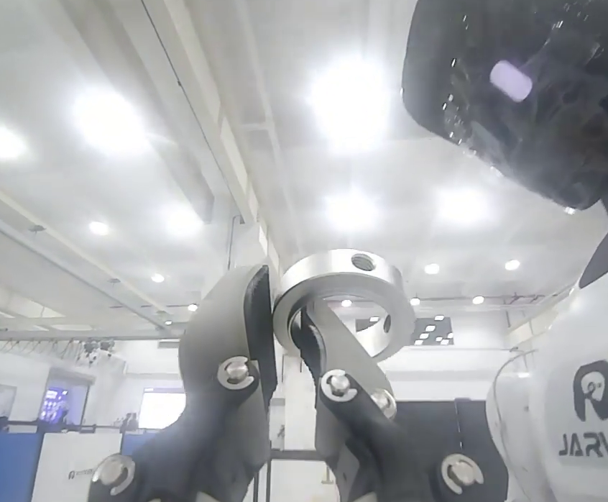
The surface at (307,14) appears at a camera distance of 423.0 centimeters.
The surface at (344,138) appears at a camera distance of 533.8 centimeters.
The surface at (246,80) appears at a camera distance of 466.6 centimeters.
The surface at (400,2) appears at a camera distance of 428.4 centimeters.
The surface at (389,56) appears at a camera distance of 472.2 centimeters.
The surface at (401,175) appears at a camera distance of 579.1 centimeters.
